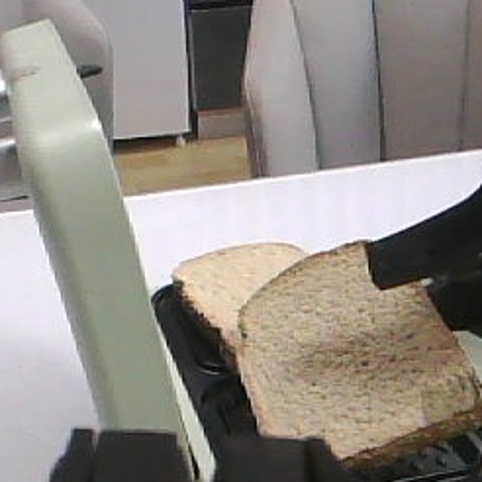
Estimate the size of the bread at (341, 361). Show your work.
Actual size ≈ 10.1 cm
Opposite edges: (249, 397), (444, 321)
Size in the image = √((444 - 249)² + (397 - 321)²) = 209 px
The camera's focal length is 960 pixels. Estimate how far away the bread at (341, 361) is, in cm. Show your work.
Distance = focal length · actual size / size in the image = 960 · 10.1 / 209 = 46.4 cm
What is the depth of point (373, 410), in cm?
44.3
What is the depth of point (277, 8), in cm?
137.7
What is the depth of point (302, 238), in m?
0.833
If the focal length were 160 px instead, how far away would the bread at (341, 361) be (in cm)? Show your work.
Distance = focal length · actual size / size in the image = 160 · 10.1 / 209 = 7.7 cm
